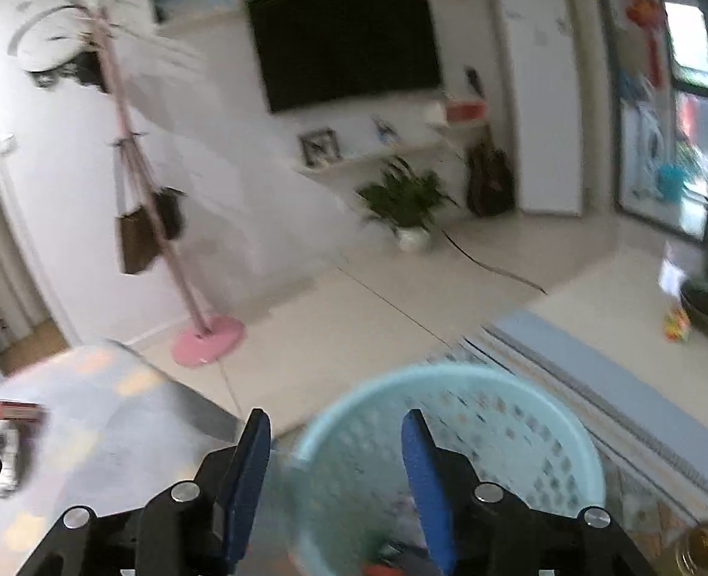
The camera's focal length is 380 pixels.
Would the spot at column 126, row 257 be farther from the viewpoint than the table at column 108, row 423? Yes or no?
yes

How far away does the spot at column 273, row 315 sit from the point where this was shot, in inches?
roughly 70.6 in

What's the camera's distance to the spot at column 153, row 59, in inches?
roughly 50.7 in

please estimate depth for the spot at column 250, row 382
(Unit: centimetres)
roughly 139.1 cm

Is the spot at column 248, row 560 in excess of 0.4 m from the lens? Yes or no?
no

